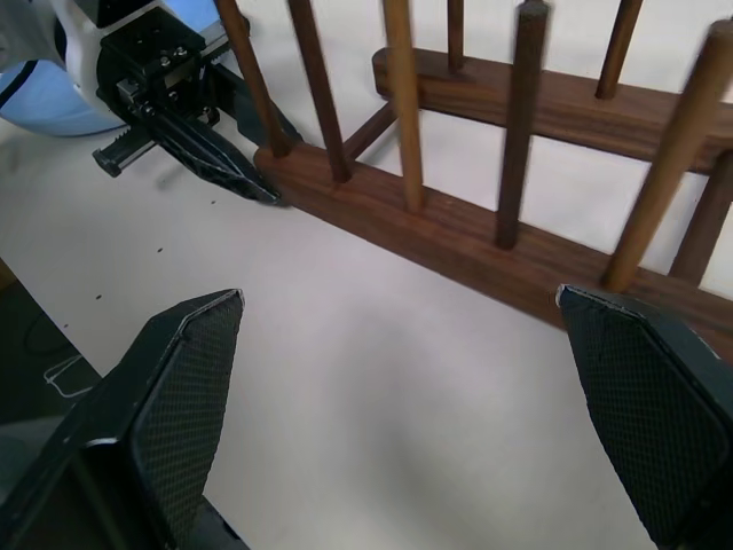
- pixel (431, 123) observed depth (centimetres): 24
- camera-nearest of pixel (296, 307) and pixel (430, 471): pixel (430, 471)
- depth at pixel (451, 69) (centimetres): 24
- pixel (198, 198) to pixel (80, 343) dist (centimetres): 9
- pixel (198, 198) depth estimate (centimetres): 25
